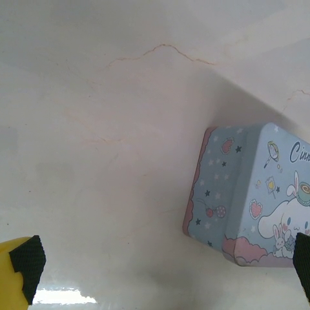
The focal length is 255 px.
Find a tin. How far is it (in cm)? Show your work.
Pixel: (266, 200)
Edges: (248, 265), (282, 129)
Size in the image = √((282 - 248)² + (265 - 129)²) = 140 px
True size ≈ 12.7 cm
Depth = focal length · true size / size in the image = 255 · 12.7 / 140 = 23.1 cm
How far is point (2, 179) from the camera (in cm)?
18.0
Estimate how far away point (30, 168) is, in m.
0.189
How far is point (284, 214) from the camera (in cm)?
24.6
